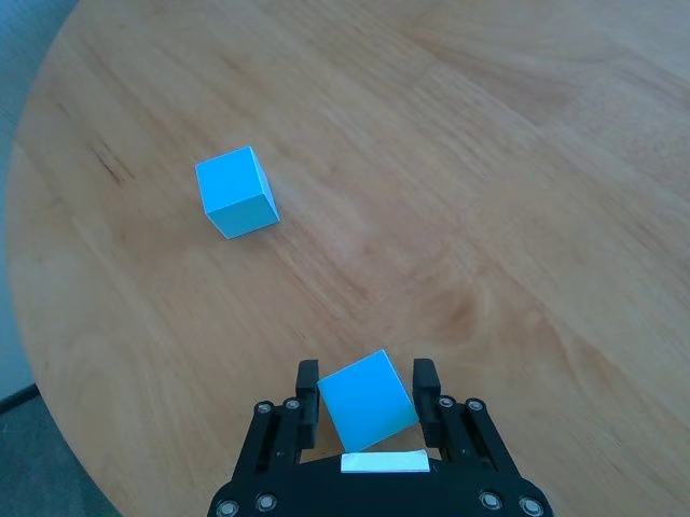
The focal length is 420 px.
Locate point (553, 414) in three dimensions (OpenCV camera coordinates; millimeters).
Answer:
(91, 65, 179)

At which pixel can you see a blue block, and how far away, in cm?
[367, 400], 16.2 cm

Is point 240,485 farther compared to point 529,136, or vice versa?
point 529,136

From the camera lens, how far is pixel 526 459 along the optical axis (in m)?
0.174

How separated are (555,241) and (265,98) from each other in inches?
7.28

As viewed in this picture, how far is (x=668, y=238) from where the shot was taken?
199mm

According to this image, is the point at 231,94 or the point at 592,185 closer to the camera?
the point at 592,185

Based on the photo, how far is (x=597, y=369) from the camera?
18.3 centimetres

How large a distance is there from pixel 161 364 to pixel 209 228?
7.5 cm

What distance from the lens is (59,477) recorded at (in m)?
0.954

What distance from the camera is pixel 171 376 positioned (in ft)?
0.672

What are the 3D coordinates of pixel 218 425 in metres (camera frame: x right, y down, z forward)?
(-0.056, 0.075, 0.194)

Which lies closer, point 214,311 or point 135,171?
point 214,311

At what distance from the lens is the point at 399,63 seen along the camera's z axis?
25.7 centimetres

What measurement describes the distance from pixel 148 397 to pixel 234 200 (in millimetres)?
104

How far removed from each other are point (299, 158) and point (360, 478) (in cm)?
18.1

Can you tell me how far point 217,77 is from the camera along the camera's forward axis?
27.2 cm

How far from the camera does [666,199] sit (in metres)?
0.206
